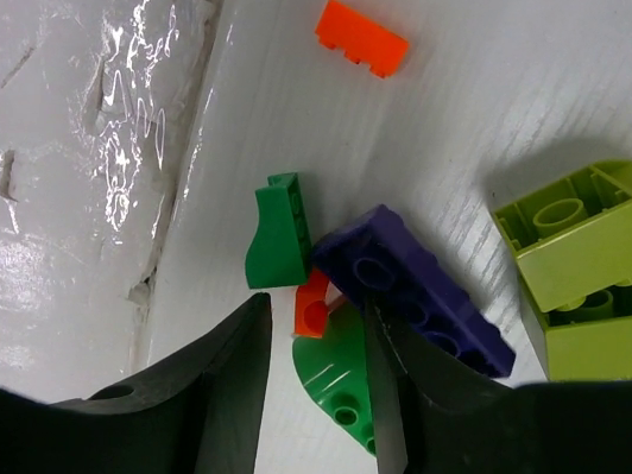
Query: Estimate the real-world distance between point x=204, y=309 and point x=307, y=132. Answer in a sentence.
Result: The 3D distance between point x=204, y=309 and point x=307, y=132 comes to 7.6 cm.
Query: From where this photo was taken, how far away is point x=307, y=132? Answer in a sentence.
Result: In camera coordinates, point x=307, y=132 has a depth of 14.0 cm.
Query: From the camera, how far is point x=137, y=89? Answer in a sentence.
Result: From the lens, point x=137, y=89 is about 14.1 cm away.
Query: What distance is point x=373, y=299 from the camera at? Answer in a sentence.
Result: By my estimate, point x=373, y=299 is 12.9 cm from the camera.
